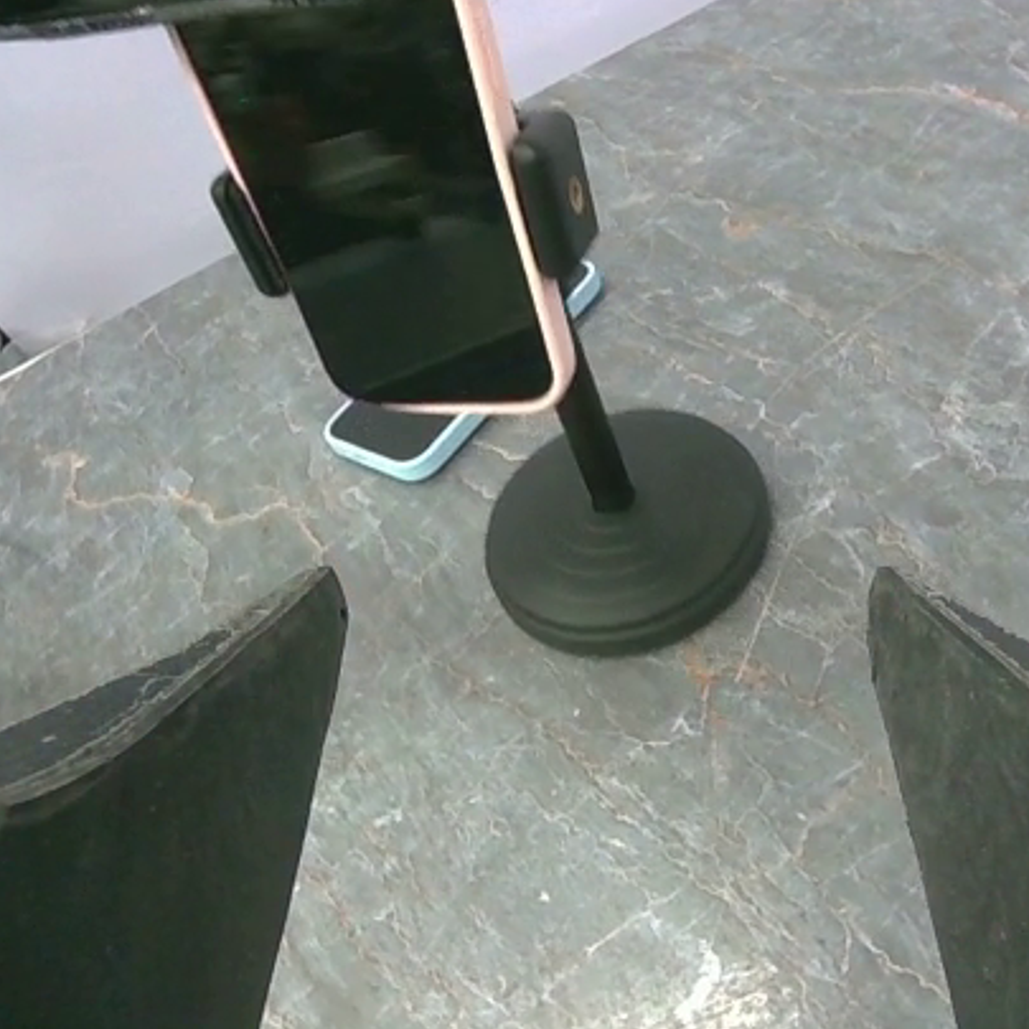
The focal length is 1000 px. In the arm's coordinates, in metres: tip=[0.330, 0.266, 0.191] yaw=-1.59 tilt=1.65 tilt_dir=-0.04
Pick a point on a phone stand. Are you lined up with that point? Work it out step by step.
Phone stand: pixel (633, 524)
Where the gripper would land if lowered straight down: (783, 980)
Error right in the image ~ -0.033 m
Error up in the image ~ 0.154 m
Image right, in the arm's axes = (cos(yaw), sin(yaw)) = (cos(-1.59), sin(-1.59)) = (-0.019, -1.000)
Image up, in the arm's axes = (-sin(yaw), cos(yaw)) = (1.000, -0.019)
Move = error right * image right + error up * image up = -0.033 * (-0.019, -1.000) + 0.154 * (1.000, -0.019) = (0.155, 0.030) m
Target = tip + move = (0.330, 0.266) + (0.155, 0.030) = (0.485, 0.296) m
Length of the move = sqrt(0.155**2 + 0.030**2) = 0.158 m
Lined up (within 0.02 m)? 0.158 >= 0.02, so no
